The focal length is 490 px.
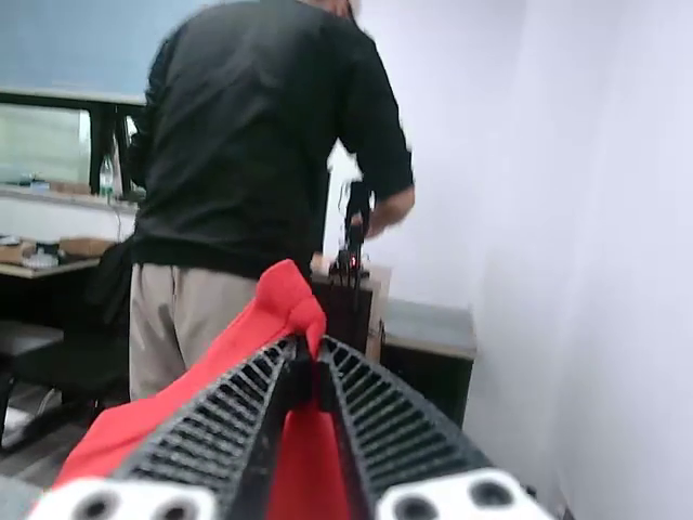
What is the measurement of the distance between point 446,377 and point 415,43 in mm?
1052

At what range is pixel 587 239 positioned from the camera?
1.189 m

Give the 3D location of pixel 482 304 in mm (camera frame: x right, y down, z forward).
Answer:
(433, 156, 1496)

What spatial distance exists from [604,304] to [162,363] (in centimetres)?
90.6

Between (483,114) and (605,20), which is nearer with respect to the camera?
(605,20)

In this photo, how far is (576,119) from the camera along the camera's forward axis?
1263mm

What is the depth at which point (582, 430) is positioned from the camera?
1.112 metres

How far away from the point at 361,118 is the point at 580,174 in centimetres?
73.9

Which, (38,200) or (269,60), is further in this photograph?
(38,200)

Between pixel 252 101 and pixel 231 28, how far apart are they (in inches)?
4.92

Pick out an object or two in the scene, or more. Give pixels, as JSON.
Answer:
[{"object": "red shirt", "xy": [284, 304]}]

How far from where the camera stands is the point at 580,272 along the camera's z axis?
1203 millimetres

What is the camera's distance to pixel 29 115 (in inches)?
85.41

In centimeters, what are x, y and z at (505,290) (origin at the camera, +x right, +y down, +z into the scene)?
(47.8, 10.7, 142.4)

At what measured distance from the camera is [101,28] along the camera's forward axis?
2023 millimetres

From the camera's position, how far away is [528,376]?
1.338 meters

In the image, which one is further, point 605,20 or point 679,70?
point 605,20

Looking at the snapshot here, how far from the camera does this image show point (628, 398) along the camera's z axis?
0.940 meters
